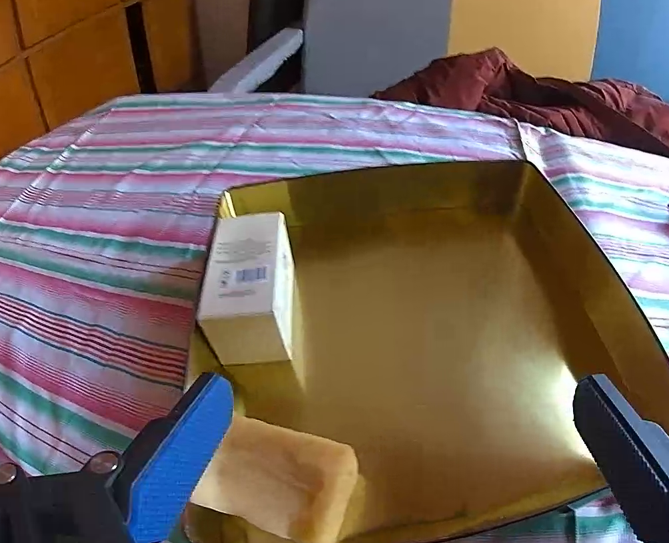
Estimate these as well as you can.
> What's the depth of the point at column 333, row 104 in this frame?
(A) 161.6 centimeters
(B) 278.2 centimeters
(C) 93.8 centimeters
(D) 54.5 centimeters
(D) 54.5 centimeters
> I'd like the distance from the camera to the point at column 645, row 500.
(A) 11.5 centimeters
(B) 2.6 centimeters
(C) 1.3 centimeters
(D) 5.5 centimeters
(D) 5.5 centimeters
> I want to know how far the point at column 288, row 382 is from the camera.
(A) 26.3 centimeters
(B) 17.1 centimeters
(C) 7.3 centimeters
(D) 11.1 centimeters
(A) 26.3 centimeters
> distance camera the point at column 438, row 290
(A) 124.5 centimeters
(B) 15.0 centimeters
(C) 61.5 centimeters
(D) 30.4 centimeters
(D) 30.4 centimeters
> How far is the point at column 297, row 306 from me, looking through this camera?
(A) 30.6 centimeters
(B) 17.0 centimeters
(A) 30.6 centimeters
